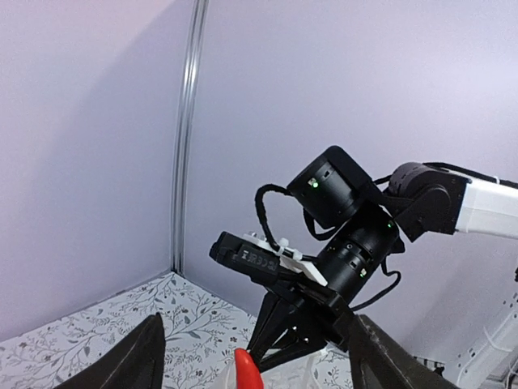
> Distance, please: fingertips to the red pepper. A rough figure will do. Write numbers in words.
six inches
